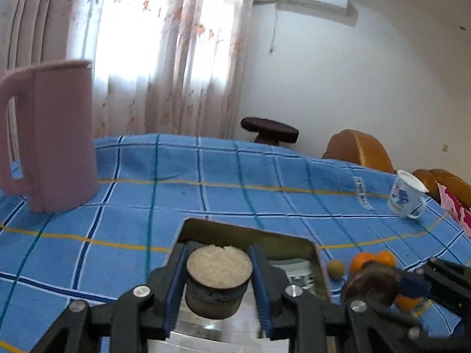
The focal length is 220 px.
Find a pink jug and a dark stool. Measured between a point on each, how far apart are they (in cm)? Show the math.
Pink jug: pixel (48, 139), depth ≈ 21.6 cm
Dark stool: pixel (269, 128), depth ≈ 199.2 cm
Gap in the image plane ≈ 90.6 cm
Depth gap = 199.2 - 21.6 = 177.6 cm
Distance = √(gap in the image plane² + depth gap²) = √(90.6² + 177.6²) = 199.4 cm
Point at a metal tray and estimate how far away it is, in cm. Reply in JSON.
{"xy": [282, 240], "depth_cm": 23.0}
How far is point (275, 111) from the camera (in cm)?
238.9
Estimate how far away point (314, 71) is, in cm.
202.2
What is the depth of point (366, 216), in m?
0.383
